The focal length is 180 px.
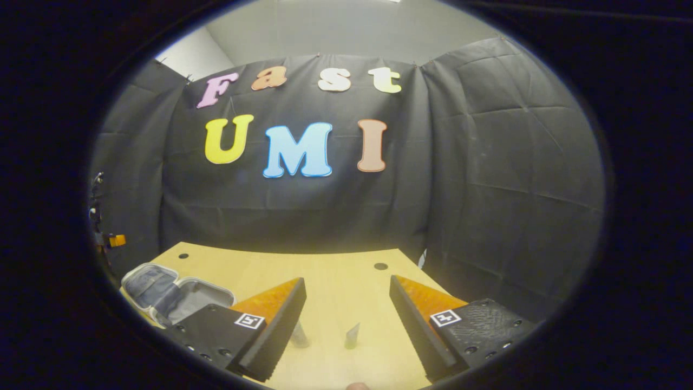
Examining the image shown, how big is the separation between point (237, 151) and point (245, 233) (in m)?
0.496

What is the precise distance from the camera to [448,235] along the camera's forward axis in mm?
769

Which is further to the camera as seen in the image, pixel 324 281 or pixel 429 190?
pixel 429 190

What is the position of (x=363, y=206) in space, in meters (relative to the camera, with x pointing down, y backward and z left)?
(0.038, -0.856, -0.081)

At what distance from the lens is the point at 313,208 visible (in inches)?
32.45

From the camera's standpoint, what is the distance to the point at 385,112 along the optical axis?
2.724 feet

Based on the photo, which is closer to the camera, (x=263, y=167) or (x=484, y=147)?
(x=484, y=147)

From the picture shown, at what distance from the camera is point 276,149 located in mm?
777

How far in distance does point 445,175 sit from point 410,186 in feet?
0.693

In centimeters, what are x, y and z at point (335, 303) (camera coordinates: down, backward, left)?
(33.6, -41.2, 3.4)

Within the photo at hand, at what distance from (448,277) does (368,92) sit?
1.238 meters

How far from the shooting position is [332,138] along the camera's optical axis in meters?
0.804

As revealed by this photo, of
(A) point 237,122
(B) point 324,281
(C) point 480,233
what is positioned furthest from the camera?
(A) point 237,122

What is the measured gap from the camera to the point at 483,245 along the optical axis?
0.570 meters

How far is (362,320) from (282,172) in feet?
2.500

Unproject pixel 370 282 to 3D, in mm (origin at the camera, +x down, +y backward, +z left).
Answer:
(319, -525, -77)

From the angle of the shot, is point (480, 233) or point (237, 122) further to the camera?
point (237, 122)

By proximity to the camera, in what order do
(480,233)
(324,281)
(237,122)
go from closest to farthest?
1. (324,281)
2. (480,233)
3. (237,122)

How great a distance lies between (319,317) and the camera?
0.348m

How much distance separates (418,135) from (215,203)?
1215 millimetres

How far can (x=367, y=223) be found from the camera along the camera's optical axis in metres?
0.868

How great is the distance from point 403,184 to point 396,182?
4.2cm

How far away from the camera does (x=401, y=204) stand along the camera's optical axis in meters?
0.879
